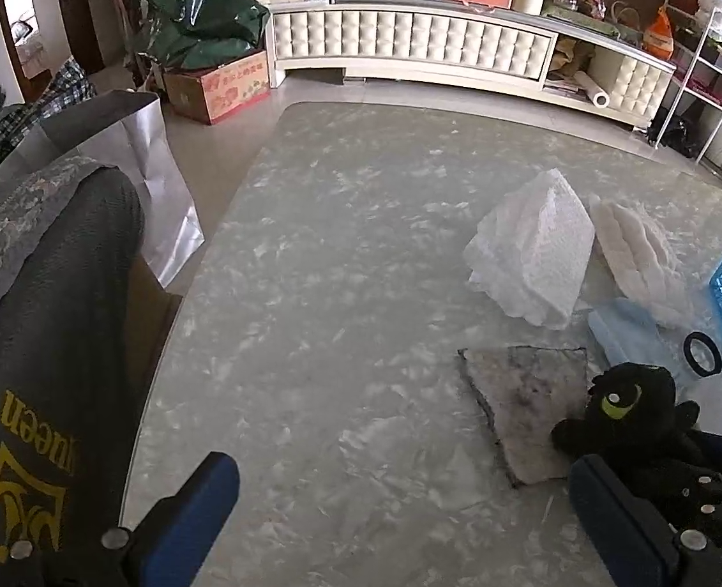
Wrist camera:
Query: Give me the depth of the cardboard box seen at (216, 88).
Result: 1.193 meters
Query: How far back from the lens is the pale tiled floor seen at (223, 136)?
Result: 1.224 meters
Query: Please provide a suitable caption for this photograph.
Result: A robotic gripper is positioned over a household table on which several small items are gathered at the right.
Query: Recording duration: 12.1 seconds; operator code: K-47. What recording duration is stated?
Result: 12.1 seconds.
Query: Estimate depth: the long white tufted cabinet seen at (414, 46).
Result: 1.281 meters
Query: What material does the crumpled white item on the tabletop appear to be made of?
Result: It appears to be made of thin tissue paper or a similar soft, textured sheet.
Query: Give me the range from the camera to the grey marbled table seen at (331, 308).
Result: 0.270 meters
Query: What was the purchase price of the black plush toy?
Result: The photo does not show what the plush toy cost, so its price cannot be determined.
